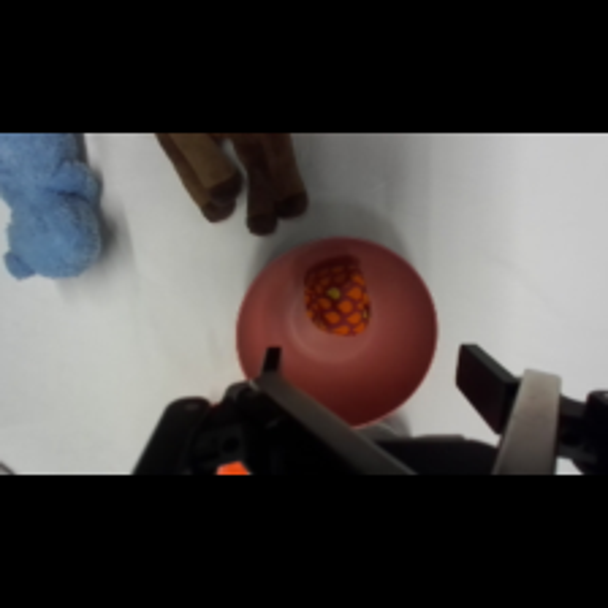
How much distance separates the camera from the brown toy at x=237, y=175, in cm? 27.0
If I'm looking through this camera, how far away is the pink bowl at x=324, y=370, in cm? 34.8
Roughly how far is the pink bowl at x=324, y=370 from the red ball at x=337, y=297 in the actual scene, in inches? 3.7
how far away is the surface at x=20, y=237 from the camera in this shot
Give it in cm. 25.2
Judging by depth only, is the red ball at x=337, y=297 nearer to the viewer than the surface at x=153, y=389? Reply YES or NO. YES
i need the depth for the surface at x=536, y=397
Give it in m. 0.095
